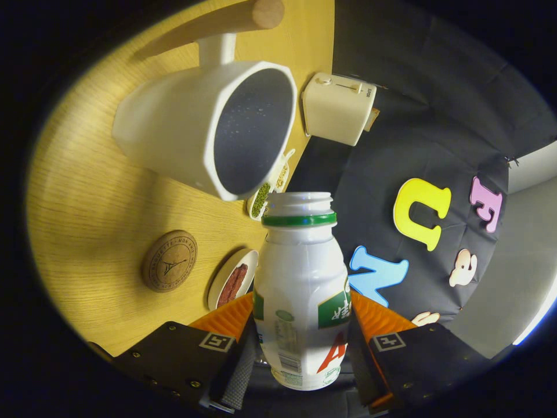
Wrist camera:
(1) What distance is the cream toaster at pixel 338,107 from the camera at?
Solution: Estimated at 330 mm.
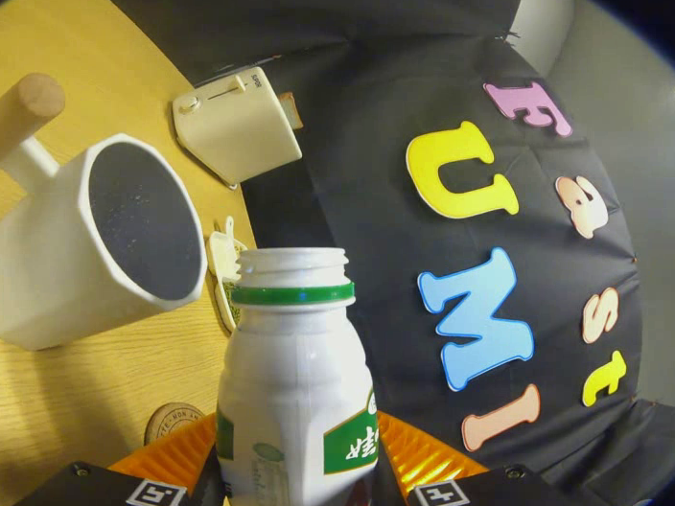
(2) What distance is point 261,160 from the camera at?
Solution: Estimated at 491 mm.
